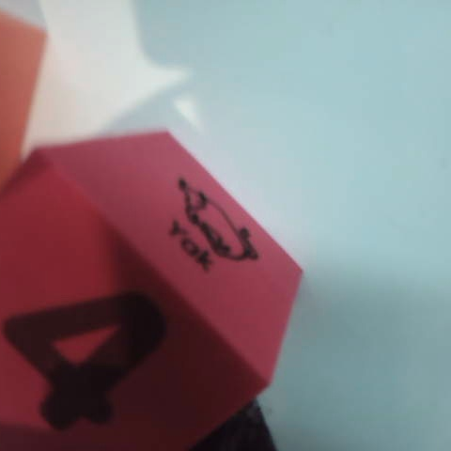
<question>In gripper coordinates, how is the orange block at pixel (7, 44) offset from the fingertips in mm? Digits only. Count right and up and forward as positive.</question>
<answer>-52, 66, 39</answer>
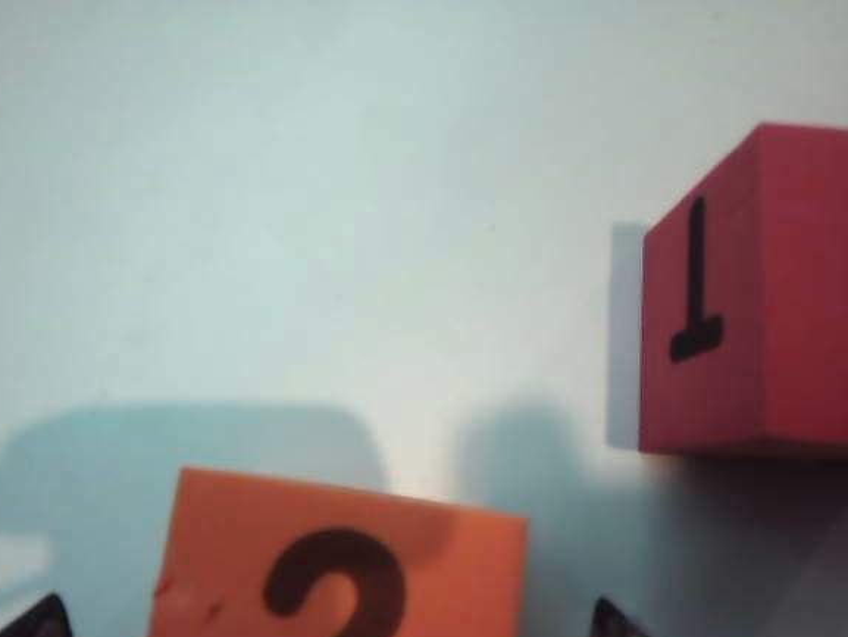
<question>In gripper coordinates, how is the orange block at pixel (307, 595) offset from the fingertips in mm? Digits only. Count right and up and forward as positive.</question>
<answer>-2, 5, 0</answer>
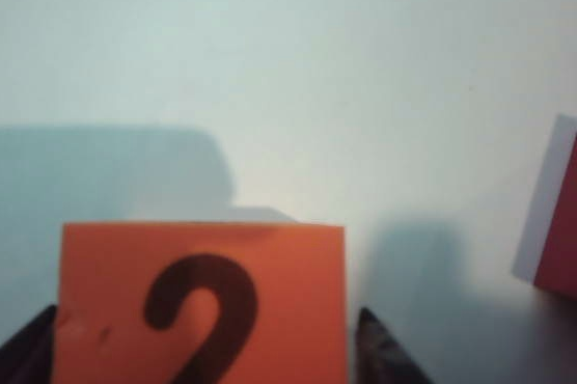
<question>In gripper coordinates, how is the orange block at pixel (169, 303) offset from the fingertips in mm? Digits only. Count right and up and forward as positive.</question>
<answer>-5, 15, -8</answer>
